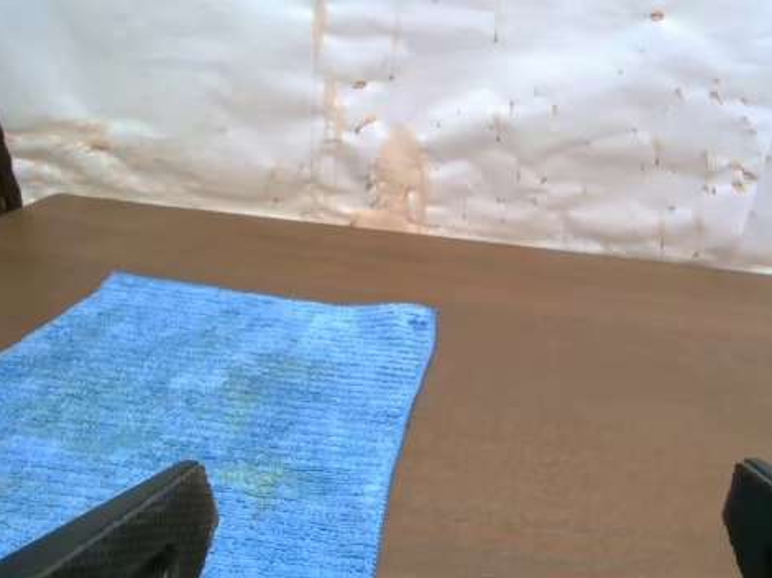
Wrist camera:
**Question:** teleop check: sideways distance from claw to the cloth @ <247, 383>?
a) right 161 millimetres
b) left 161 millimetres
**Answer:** b) left 161 millimetres

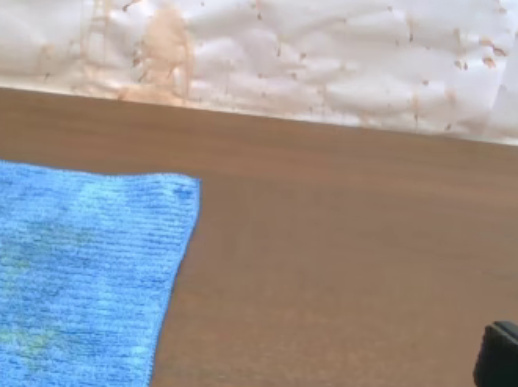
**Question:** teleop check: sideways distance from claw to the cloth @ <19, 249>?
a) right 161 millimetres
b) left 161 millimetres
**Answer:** b) left 161 millimetres

